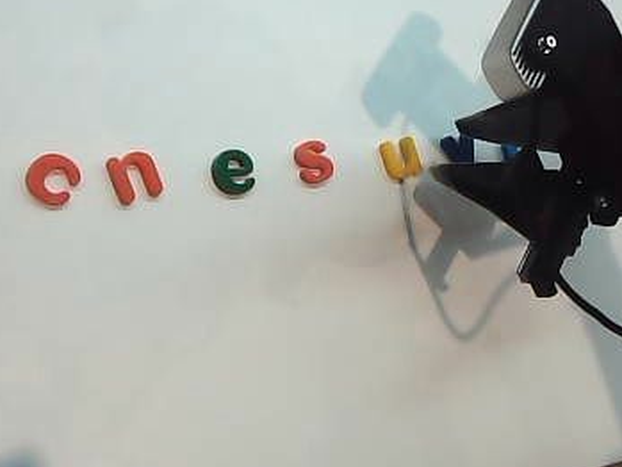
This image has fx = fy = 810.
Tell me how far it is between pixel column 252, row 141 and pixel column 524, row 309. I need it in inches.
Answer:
8.0
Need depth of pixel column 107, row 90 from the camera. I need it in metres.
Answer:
0.415
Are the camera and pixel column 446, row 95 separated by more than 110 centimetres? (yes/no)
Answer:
no
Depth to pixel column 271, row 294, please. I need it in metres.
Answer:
0.433
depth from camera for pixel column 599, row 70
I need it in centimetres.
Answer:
38.5
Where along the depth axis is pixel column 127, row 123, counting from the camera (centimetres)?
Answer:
41.6
